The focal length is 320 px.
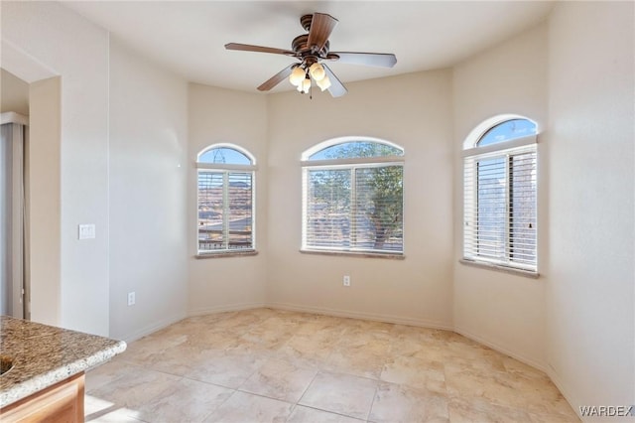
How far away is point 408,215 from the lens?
3645 millimetres

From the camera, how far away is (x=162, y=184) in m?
3.54

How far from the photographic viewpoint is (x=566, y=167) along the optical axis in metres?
2.28

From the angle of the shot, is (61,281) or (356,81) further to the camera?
(356,81)

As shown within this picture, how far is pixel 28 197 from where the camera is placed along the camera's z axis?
3.50 m

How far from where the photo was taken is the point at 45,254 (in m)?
2.39

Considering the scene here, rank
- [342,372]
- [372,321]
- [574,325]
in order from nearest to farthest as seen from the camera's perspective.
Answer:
[574,325] < [342,372] < [372,321]

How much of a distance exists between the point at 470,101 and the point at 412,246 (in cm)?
165

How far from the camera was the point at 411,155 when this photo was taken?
3.62 metres

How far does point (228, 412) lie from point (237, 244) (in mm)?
2382

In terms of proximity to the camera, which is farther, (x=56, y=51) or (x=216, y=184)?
(x=216, y=184)

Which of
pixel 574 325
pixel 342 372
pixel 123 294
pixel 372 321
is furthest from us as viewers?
pixel 372 321

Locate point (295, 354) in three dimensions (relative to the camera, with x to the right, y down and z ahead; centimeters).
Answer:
(-20, 131, 290)

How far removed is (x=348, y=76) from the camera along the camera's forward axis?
3.69 meters

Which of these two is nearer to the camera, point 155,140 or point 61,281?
point 61,281

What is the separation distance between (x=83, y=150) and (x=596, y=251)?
3.68 meters

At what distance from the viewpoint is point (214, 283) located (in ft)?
13.2

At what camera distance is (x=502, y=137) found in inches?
120

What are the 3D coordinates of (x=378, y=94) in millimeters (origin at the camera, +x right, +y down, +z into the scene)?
(724, -1384, 3754)

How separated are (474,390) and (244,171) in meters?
3.39

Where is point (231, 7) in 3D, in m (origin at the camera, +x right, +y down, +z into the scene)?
(-0.66, -1.57, 2.43)

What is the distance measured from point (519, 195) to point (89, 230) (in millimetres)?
3727

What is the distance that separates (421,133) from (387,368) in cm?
246
